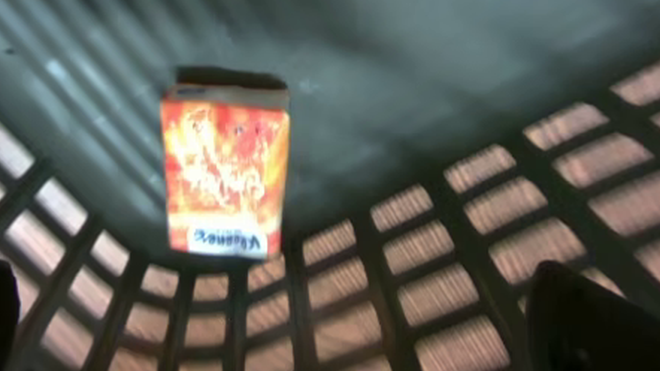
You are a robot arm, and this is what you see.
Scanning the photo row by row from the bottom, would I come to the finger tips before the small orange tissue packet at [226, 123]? yes
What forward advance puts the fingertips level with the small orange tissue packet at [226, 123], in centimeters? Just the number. 10
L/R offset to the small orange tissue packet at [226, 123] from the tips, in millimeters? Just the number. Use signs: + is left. 14
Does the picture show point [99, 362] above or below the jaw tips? below
